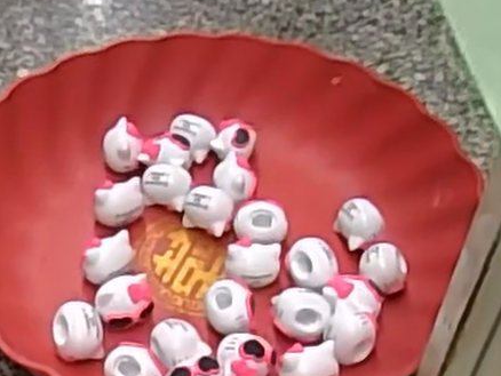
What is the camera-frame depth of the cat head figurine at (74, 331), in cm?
39.7
